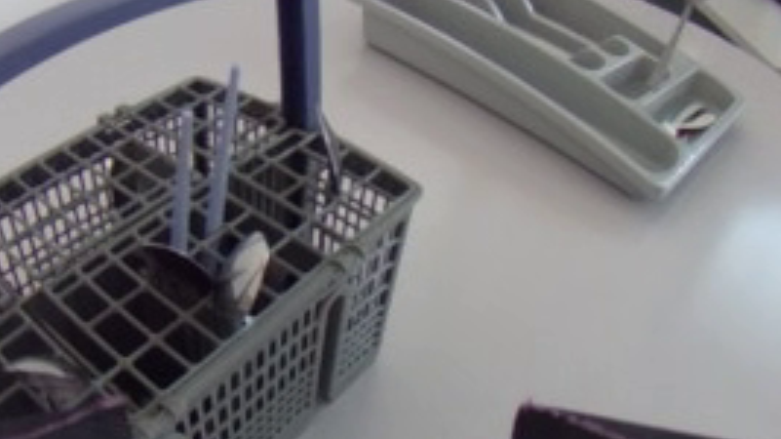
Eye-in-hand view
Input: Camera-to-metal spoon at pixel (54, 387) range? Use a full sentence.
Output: From the viewpoint of this photo, the metal spoon at pixel (54, 387) is 0.196 meters away.
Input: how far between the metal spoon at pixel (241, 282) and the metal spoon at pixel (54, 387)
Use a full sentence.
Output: The distance from the metal spoon at pixel (241, 282) to the metal spoon at pixel (54, 387) is 0.071 meters.
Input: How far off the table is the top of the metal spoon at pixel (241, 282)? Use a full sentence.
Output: Measured up from the table, the highest point of the metal spoon at pixel (241, 282) is at 0.146 meters.
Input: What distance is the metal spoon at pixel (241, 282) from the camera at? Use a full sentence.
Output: Along the camera's viewing axis, the metal spoon at pixel (241, 282) is 0.219 meters out.
